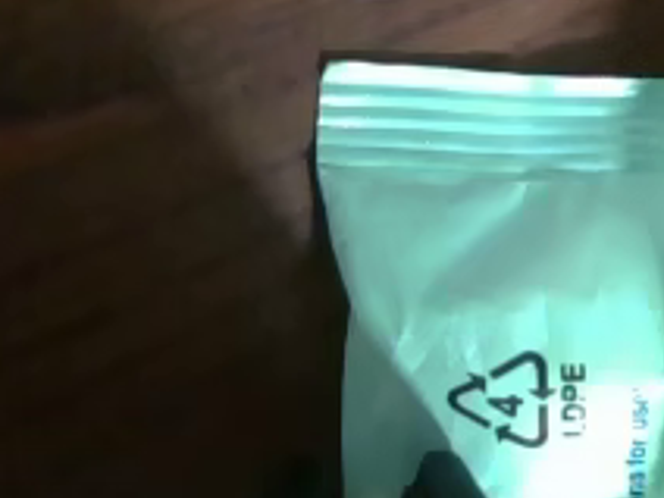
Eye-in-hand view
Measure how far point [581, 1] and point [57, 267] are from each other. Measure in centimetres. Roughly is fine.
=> 6 cm
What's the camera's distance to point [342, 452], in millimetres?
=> 97 mm
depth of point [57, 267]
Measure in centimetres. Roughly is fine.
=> 8 cm
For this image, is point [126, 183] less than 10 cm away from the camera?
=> yes
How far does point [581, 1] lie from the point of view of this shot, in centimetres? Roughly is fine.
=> 10 cm
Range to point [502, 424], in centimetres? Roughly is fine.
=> 9 cm
